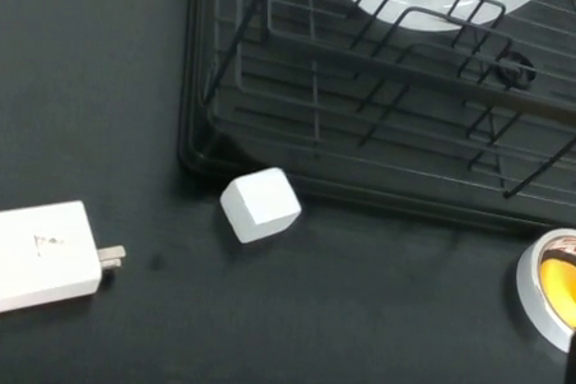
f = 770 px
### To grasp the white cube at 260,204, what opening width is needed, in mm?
45 millimetres

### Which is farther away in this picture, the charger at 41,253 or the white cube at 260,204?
the white cube

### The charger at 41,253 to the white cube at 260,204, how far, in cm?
12.9 centimetres

